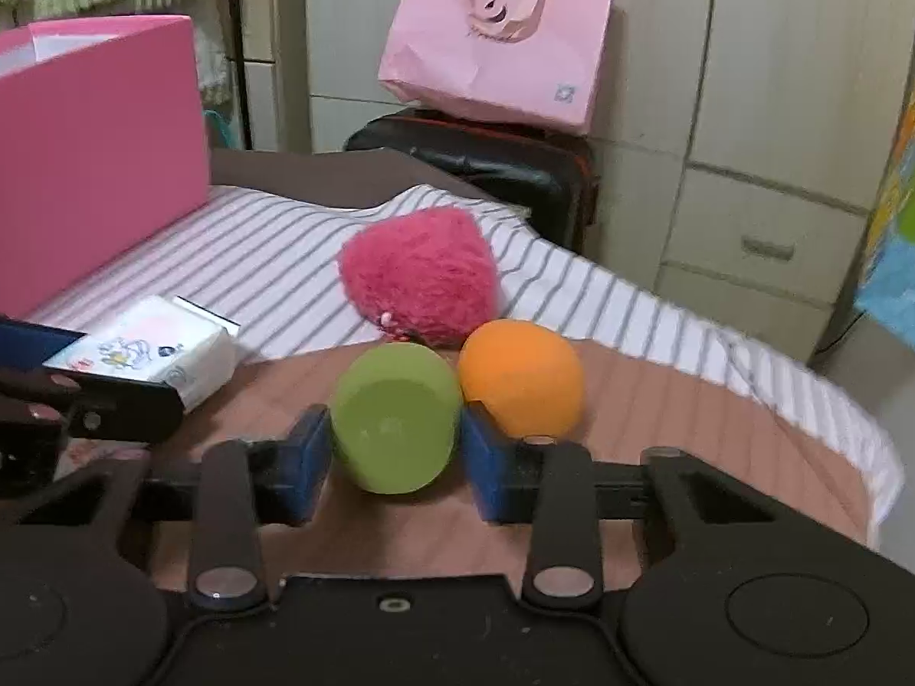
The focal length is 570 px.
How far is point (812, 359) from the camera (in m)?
0.86
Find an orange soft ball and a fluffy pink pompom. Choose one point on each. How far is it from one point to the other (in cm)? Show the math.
Orange soft ball: pixel (519, 368), depth: about 16.0 cm
Fluffy pink pompom: pixel (417, 275), depth: about 20.9 cm
Difference in the image plane: about 3.9 cm
Depth difference = 20.9 - 16.0 = 4.9 cm
Straight-line distance = sqrt(difference in the image plane^2 + depth difference^2) = sqrt(3.9^2 + 4.9^2) = 6.3 cm
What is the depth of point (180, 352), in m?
0.17
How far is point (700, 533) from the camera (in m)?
0.06
